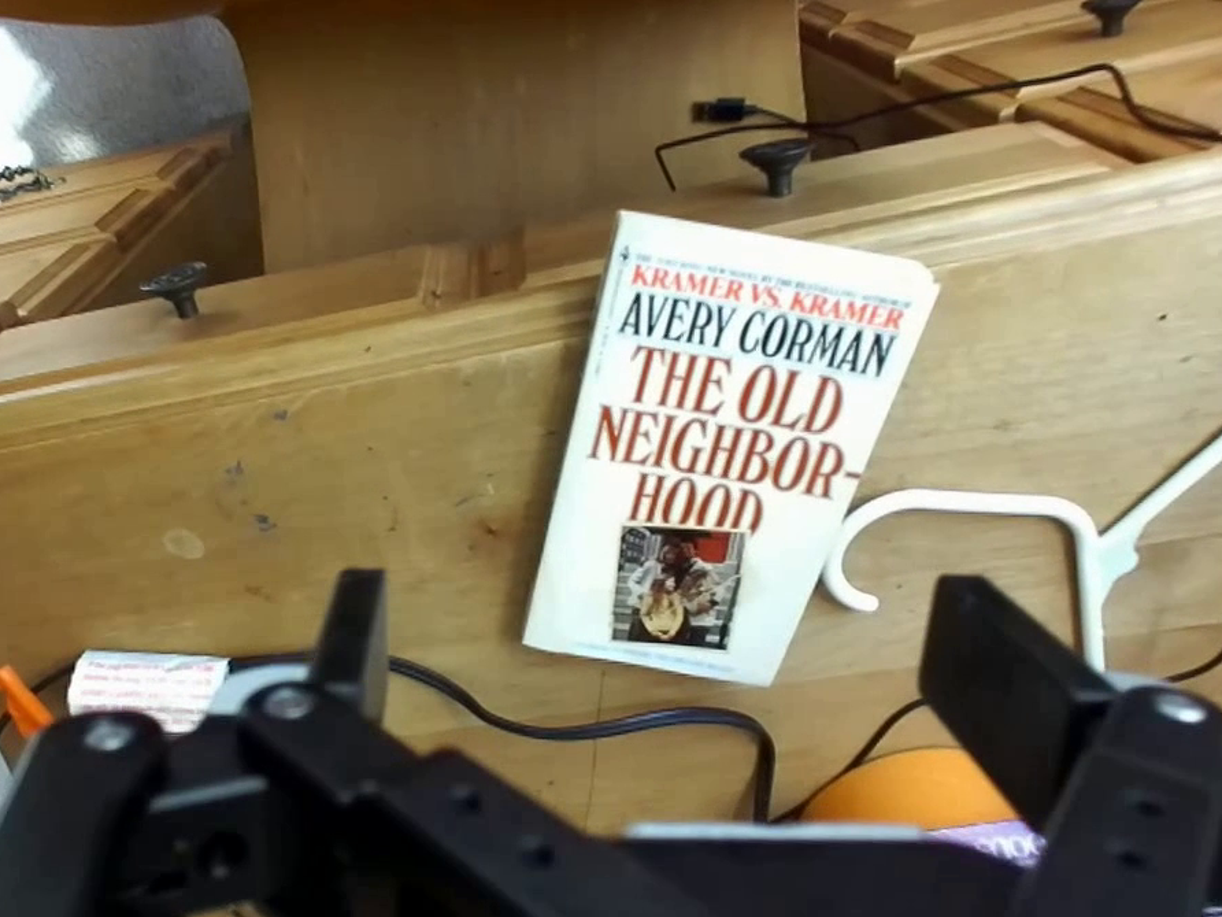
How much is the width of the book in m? About 0.106 m
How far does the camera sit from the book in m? About 0.360 m
